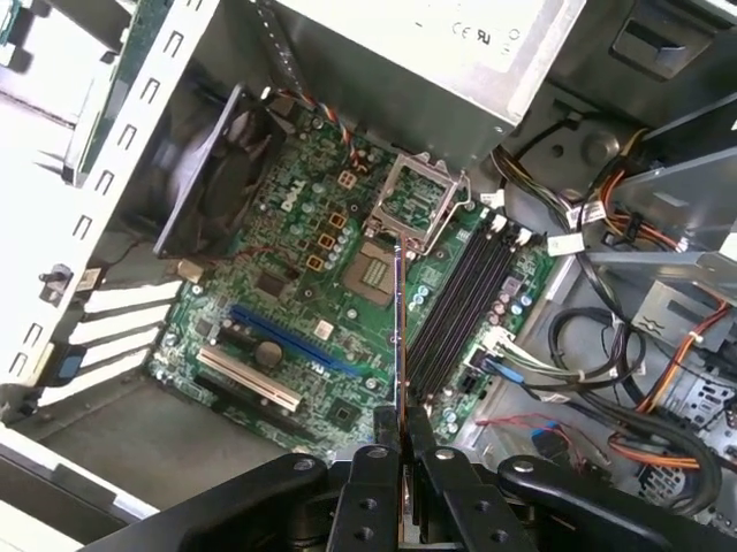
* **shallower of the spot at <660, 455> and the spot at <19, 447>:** The spot at <19, 447>.
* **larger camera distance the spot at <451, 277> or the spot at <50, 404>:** The spot at <451, 277>.
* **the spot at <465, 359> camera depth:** 0.352 m.
